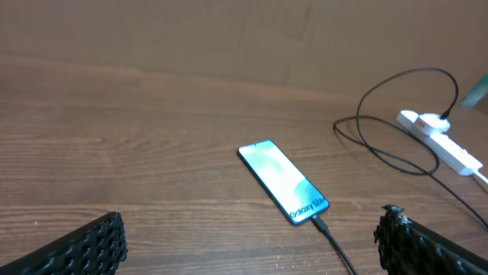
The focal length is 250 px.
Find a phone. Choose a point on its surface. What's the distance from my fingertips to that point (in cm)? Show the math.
Where the fingertips would meet: at (242, 225), depth ≈ 9.5 cm
Phone: at (284, 182), depth ≈ 38.2 cm
Forward = object depth − fingertip depth = 38.2 − 9.5 = 28.7 cm
Right of the fingertips ≈ 6.2 cm
Down from the fingertips ≈ 3.5 cm
Distance = √(forward² + right² + down²) = √(28.7² + 6.2² + 3.5²) = 29.6 cm
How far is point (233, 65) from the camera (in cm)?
62.7
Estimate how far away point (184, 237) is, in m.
0.291
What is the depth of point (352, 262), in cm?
31.4
